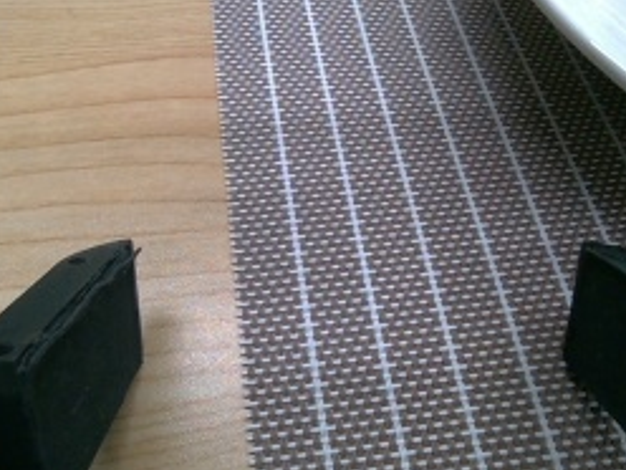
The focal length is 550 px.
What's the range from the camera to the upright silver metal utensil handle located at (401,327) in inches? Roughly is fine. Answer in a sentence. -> I can't find the upright silver metal utensil handle in this picture.
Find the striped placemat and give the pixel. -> (400,256)
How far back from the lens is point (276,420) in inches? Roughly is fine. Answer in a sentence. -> The depth is 4 inches.
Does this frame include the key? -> nope
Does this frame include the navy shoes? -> nope
